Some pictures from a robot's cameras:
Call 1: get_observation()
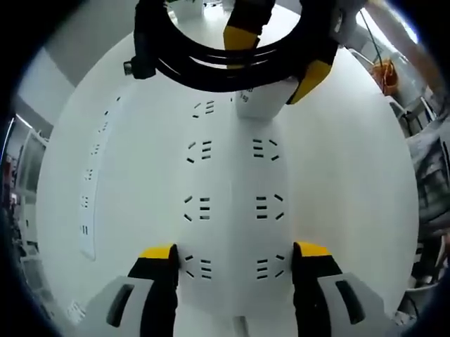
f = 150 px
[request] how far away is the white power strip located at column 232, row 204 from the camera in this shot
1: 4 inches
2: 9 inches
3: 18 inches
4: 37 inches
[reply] 1
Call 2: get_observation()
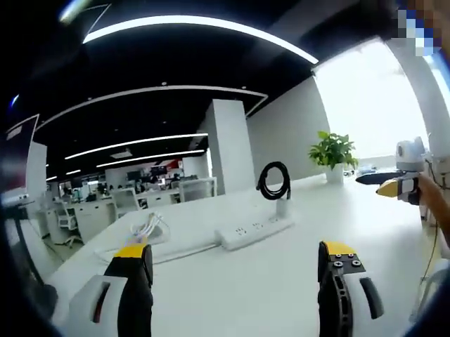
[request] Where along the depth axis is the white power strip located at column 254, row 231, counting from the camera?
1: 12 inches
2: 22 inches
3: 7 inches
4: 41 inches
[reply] 1
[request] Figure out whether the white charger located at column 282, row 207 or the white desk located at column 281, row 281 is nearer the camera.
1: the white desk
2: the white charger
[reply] 1
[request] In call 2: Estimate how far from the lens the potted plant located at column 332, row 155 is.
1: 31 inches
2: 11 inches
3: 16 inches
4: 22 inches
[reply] 1
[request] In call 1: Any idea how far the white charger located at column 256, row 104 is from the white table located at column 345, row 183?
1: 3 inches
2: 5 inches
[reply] 2
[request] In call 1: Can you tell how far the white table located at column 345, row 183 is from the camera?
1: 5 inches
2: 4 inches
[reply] 1
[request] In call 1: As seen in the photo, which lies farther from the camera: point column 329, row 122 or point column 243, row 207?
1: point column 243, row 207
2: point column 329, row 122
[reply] 2
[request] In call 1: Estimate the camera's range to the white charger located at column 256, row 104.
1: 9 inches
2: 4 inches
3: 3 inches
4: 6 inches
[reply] 2
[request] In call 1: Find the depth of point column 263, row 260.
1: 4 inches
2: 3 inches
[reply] 1
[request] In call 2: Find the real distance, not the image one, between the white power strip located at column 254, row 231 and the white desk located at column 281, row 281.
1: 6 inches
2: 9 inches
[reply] 1
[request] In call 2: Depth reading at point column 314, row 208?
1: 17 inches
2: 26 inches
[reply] 1
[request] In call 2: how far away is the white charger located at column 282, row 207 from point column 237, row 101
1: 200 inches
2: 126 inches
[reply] 2
